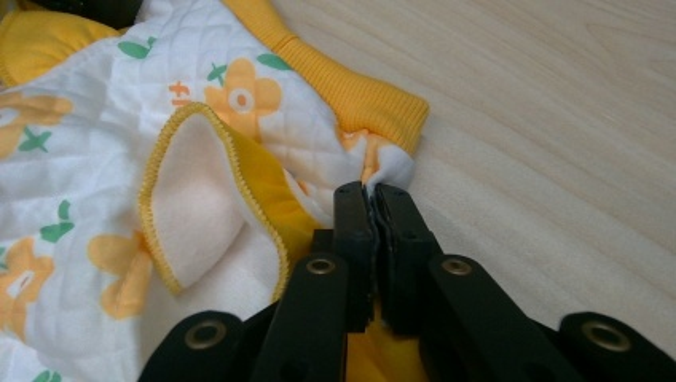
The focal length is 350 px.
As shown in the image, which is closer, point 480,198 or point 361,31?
point 480,198

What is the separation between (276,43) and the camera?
12.2 centimetres

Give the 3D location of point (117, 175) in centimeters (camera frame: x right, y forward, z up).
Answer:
(-6.6, 10.4, 0.4)

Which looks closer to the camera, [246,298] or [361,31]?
[246,298]

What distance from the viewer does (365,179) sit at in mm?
97

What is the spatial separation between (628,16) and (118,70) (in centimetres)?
20.1

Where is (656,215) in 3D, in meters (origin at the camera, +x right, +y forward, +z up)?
(0.101, 0.109, -0.008)

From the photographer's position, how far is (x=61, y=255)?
0.325 feet

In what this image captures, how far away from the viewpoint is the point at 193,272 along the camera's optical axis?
0.330 ft

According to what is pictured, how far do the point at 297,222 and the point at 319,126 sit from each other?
2.8cm

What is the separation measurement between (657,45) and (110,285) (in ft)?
0.668

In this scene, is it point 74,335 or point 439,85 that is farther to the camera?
point 439,85

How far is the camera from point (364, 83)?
106mm

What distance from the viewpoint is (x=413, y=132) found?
10.3cm

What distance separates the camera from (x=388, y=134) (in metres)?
0.099

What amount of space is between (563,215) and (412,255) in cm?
7.0

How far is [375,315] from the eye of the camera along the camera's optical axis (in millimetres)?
80

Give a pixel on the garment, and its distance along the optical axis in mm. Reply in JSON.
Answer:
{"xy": [120, 159], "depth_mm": 107}
